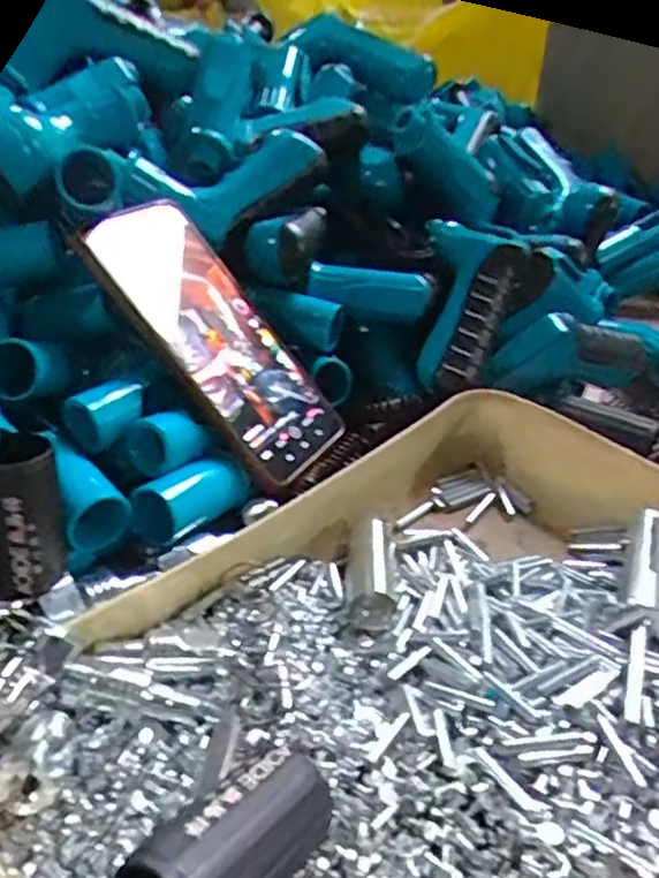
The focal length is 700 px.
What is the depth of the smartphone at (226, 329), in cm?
37.9
